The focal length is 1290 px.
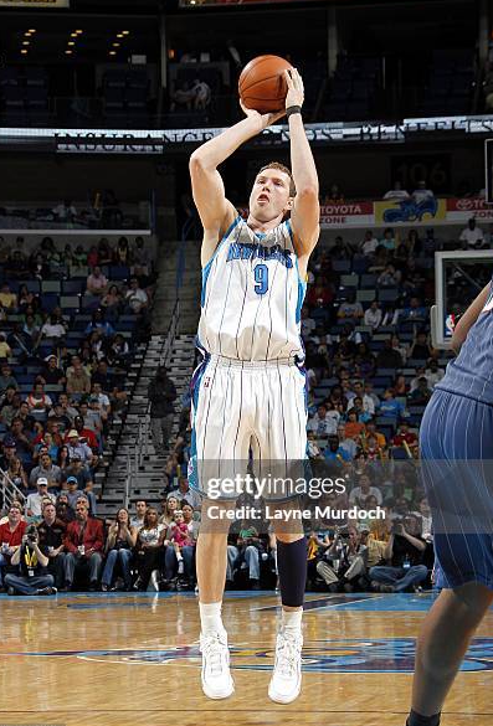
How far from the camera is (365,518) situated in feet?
48.9

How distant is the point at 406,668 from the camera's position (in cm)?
818

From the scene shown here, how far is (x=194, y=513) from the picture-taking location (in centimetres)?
1604

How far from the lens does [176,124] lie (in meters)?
26.0

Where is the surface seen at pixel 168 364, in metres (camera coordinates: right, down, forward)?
(-1.43, 0.02, 23.58)

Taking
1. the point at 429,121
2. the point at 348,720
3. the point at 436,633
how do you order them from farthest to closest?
the point at 429,121, the point at 348,720, the point at 436,633

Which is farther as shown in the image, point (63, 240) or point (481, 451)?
point (63, 240)

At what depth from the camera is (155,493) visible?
19661 millimetres

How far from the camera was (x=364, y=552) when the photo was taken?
1496 centimetres

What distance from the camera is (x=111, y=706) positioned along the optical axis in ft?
21.4

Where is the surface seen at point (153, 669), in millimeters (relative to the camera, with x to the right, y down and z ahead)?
(-600, 1974, 8278)

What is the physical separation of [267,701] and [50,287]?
733 inches

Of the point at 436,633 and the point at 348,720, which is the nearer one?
the point at 436,633

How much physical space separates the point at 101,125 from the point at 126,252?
8.59 feet

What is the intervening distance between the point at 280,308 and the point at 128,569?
1087 centimetres

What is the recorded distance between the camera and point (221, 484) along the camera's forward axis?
558cm

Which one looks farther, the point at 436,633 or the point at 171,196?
the point at 171,196

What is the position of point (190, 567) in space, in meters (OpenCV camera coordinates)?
(-0.68, 2.51, 15.77)

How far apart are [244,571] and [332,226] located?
439 inches

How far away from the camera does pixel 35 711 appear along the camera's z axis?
6.32m

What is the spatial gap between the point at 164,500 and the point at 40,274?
8.27m

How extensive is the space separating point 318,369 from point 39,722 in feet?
53.2

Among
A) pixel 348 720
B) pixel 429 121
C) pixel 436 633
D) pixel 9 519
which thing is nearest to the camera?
pixel 436 633
